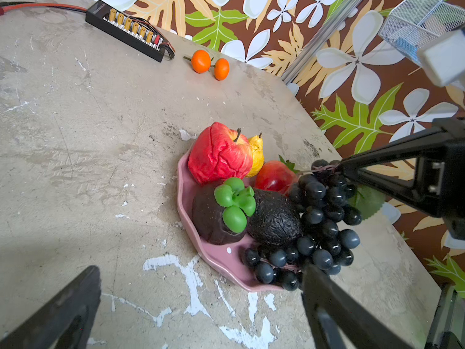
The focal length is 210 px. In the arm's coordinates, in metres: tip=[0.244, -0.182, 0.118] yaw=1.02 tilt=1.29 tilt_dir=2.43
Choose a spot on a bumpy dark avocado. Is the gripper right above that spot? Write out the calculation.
Bumpy dark avocado: pixel (274, 222)
Where the gripper would land: (133, 321)
Error right in the picture ≈ 0.117 m
Error up in the picture ≈ 0.081 m
Picture right, in the arm's axes = (cos(yaw), sin(yaw)) = (cos(1.02), sin(1.02)) = (0.523, 0.852)
Picture up, in the arm's axes = (-sin(yaw), cos(yaw)) = (-0.852, 0.523)
Move = error right × picture right + error up × picture up = 0.117 × (0.523, 0.852) + 0.081 × (-0.852, 0.523) = (-0.008, 0.142) m
New position = tip + move = (0.244, -0.182) + (-0.008, 0.142) = (0.236, -0.040) m
Distance to move = √((-0.008)² + 0.142²) = 0.142 m
Lined up (within 0.02 m)? 0.142 ≥ 0.02, so no
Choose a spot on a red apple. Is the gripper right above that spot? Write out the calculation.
Red apple: pixel (220, 158)
Where the gripper would land: (133, 321)
Error right in the picture ≈ 0.044 m
Error up in the picture ≈ 0.128 m
Picture right, in the arm's axes = (cos(yaw), sin(yaw)) = (cos(1.02), sin(1.02)) = (0.523, 0.852)
Picture up, in the arm's axes = (-sin(yaw), cos(yaw)) = (-0.852, 0.523)
Move = error right × picture right + error up × picture up = 0.044 × (0.523, 0.852) + 0.128 × (-0.852, 0.523) = (-0.086, 0.104) m
New position = tip + move = (0.244, -0.182) + (-0.086, 0.104) = (0.158, -0.078) m
Distance to move = √((-0.086)² + 0.104²) = 0.135 m
Lined up (within 0.02 m)? 0.135 ≥ 0.02, so no
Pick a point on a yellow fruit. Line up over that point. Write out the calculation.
Yellow fruit: pixel (256, 140)
Where the gripper would land: (133, 321)
Error right in the picture ≈ 0.101 m
Error up in the picture ≈ 0.182 m
Picture right, in the arm's axes = (cos(yaw), sin(yaw)) = (cos(1.02), sin(1.02)) = (0.523, 0.852)
Picture up, in the arm's axes = (-sin(yaw), cos(yaw)) = (-0.852, 0.523)
Move = error right × picture right + error up × picture up = 0.101 × (0.523, 0.852) + 0.182 × (-0.852, 0.523) = (-0.102, 0.181) m
New position = tip + move = (0.244, -0.182) + (-0.102, 0.181) = (0.142, -0.001) m
Distance to move = √((-0.102)² + 0.181²) = 0.208 m
Lined up to begin with (within 0.02 m)? 0.208 ≥ 0.02, so no
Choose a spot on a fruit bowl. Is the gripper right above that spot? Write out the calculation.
Fruit bowl: pixel (222, 256)
Where the gripper would land: (133, 321)
Error right in the picture ≈ 0.079 m
Error up in the picture ≈ 0.057 m
Picture right, in the arm's axes = (cos(yaw), sin(yaw)) = (cos(1.02), sin(1.02)) = (0.523, 0.852)
Picture up, in the arm's axes = (-sin(yaw), cos(yaw)) = (-0.852, 0.523)
Move = error right × picture right + error up × picture up = 0.079 × (0.523, 0.852) + 0.057 × (-0.852, 0.523) = (-0.007, 0.097) m
New position = tip + move = (0.244, -0.182) + (-0.007, 0.097) = (0.237, -0.085) m
Distance to move = √((-0.007)² + 0.097²) = 0.097 m
Lined up (within 0.02 m)? 0.097 ≥ 0.02, so no
